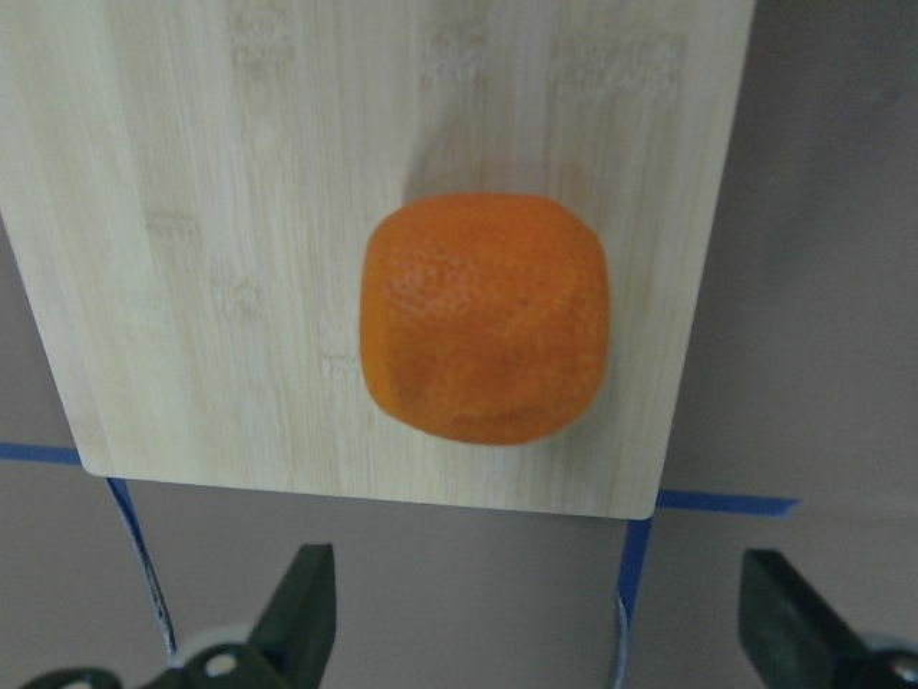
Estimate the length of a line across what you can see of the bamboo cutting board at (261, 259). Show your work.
Actual span: about 22.8 cm
Edges: (17, 259), (703, 259)
Apparent span = 703 - 17 = 686 px
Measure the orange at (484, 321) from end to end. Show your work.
Actual span: about 6.8 cm
Edges: (484, 194), (484, 442)
Apparent span = 442 - 194 = 248 px
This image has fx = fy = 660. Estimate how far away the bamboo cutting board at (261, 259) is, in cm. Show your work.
Distance from the camera = focal length * actual span / apparent span = 660 * 22.8 / 686 = 21.9 cm
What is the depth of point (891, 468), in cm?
24.9
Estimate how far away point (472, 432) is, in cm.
17.6
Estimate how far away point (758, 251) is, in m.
0.211
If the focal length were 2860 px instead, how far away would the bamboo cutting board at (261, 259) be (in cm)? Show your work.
Distance from the camera = focal length * actual span / apparent span = 2860 * 22.8 / 686 = 95.1 cm
